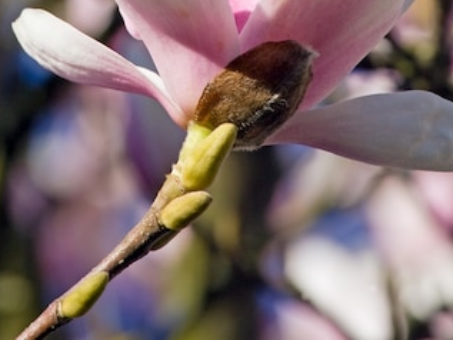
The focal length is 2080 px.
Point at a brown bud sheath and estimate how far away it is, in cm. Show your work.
Pixel: (257, 92)
Edge pixels: (210, 127), (309, 50)
Apparent span = sqrt((309 - 210)^2 + (127 - 50)^2) = 125 px
Real span: about 2.4 cm
Depth = focal length * real span / apparent span = 2080 * 2.4 / 125 = 39.9 cm
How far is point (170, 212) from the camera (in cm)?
38.6
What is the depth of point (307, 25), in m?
0.41
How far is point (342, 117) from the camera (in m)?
0.41
